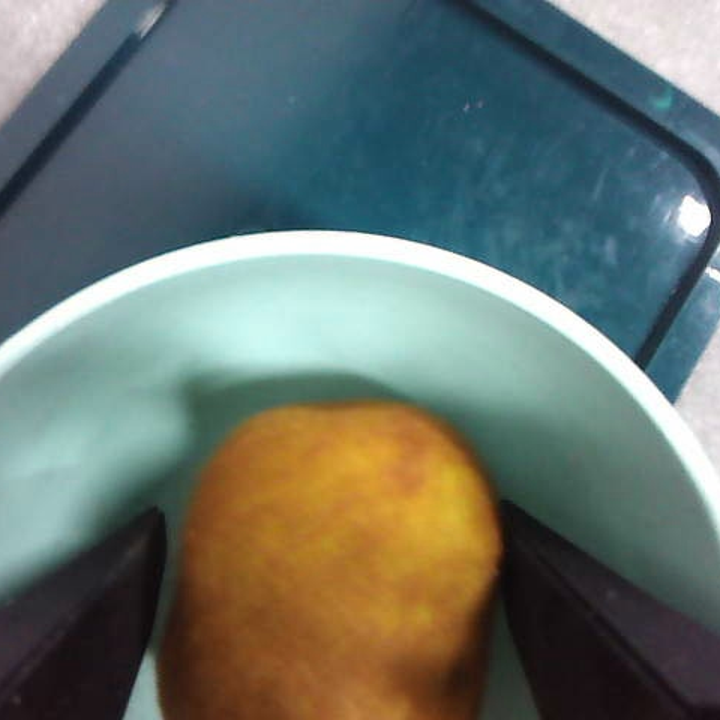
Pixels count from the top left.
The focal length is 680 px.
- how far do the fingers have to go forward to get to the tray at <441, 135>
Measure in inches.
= 2.9
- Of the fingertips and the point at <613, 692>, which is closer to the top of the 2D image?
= the fingertips
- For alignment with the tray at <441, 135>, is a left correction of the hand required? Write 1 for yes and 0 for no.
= 0
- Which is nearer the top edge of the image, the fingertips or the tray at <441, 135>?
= the tray at <441, 135>
